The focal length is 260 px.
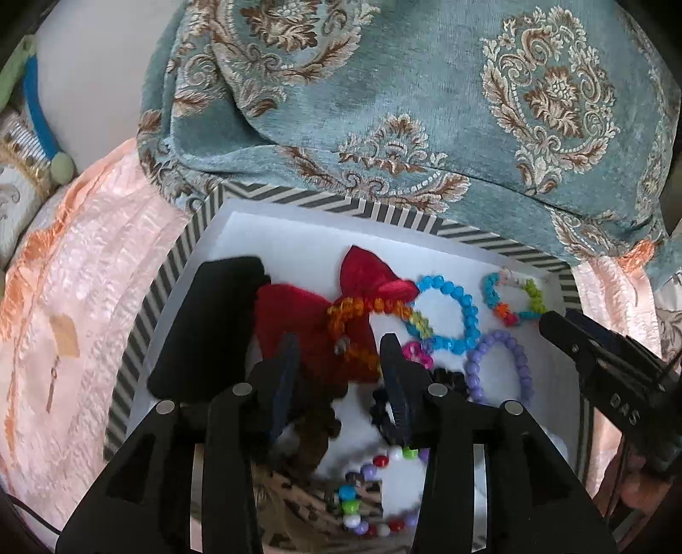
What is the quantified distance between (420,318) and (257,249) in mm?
130

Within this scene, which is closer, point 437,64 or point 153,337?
point 153,337

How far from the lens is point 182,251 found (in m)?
0.164

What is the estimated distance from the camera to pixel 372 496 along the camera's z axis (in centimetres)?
11.2

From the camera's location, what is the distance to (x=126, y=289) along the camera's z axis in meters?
0.166

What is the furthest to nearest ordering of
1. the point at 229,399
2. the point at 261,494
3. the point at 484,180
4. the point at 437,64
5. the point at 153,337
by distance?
the point at 484,180 → the point at 437,64 → the point at 153,337 → the point at 261,494 → the point at 229,399

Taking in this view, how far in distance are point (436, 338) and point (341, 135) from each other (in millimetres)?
204

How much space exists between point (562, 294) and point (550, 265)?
1.21 inches

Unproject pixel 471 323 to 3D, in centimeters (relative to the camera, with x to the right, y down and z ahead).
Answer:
(9.8, 3.3, 17.4)

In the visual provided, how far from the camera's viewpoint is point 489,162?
0.219 m

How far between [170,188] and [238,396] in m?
0.242

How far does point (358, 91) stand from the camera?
0.680ft

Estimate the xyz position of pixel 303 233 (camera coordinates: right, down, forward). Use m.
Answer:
(-0.027, -0.036, 0.207)

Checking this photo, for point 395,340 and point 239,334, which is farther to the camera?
point 239,334

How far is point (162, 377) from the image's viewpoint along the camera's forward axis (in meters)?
0.104

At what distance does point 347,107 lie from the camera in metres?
0.222

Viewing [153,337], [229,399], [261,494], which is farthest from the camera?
[153,337]

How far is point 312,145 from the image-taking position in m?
0.239

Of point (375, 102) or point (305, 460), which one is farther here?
point (375, 102)

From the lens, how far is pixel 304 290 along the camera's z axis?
16.1 centimetres

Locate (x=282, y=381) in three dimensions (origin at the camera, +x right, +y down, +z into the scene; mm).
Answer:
(-19, 35, 85)

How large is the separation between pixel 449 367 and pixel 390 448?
0.069 m

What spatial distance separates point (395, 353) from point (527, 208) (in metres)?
0.262
